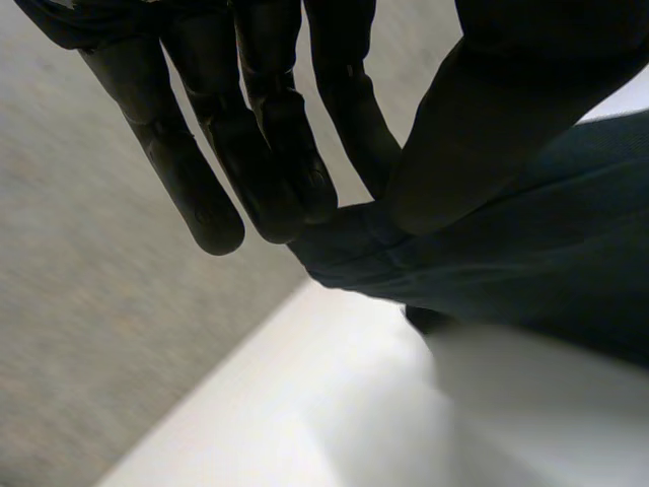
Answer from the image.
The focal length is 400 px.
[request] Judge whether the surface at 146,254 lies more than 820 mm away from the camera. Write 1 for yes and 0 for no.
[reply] 0
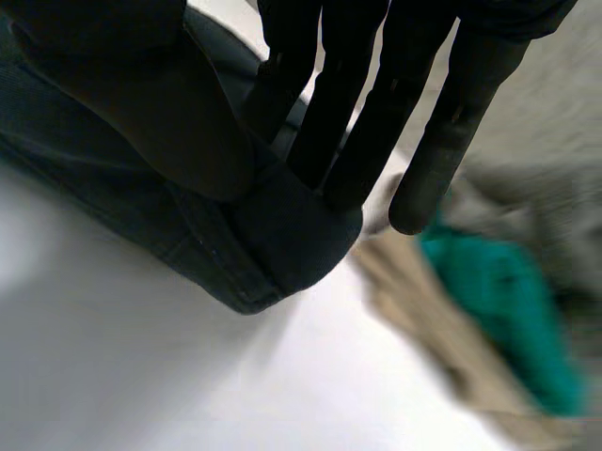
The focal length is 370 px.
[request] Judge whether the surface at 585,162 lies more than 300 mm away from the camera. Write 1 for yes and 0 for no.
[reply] 1
